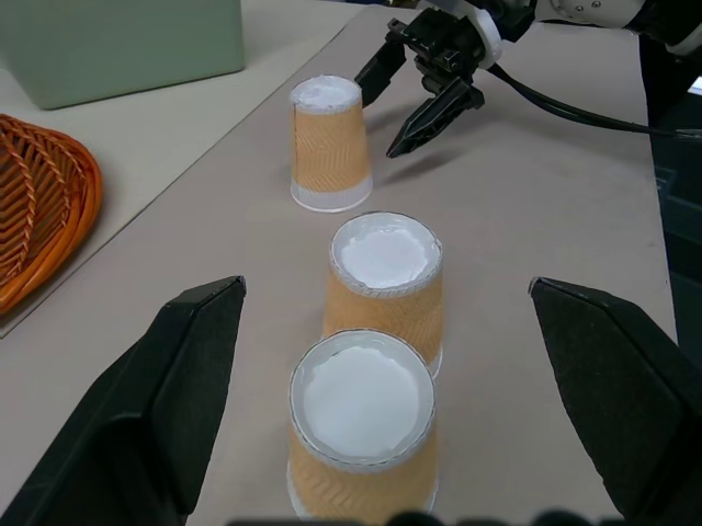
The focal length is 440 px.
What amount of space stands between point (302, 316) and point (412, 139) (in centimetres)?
17.5

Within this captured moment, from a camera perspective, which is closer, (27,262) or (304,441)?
(304,441)

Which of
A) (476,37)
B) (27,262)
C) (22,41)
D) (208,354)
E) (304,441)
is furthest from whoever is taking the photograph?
(22,41)

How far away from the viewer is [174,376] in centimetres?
6.5

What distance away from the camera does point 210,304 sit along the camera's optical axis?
80mm

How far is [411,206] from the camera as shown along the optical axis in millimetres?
343

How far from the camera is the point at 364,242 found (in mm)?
207

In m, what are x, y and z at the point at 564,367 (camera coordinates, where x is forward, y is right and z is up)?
(0.088, 0.044, -0.021)

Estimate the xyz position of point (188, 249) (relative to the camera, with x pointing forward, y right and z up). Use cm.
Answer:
(31.7, -11.9, 1.2)

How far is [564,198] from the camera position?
1.136 feet

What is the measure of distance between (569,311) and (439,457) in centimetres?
15.1

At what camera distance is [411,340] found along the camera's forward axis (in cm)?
20.4

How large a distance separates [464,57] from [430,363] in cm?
23.5

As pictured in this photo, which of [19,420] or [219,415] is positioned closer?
[219,415]

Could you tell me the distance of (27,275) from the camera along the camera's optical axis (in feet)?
0.888

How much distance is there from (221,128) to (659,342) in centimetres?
43.6

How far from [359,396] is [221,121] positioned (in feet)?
1.249

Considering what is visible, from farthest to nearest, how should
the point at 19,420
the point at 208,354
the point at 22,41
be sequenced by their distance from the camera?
the point at 22,41 > the point at 19,420 > the point at 208,354

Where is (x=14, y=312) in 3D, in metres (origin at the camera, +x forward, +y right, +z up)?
(0.278, -0.219, -0.031)

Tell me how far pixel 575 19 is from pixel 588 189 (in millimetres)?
130

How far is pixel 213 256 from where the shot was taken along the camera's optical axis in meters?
0.311

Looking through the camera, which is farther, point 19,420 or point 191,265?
point 191,265

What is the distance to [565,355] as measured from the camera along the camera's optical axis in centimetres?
8.8
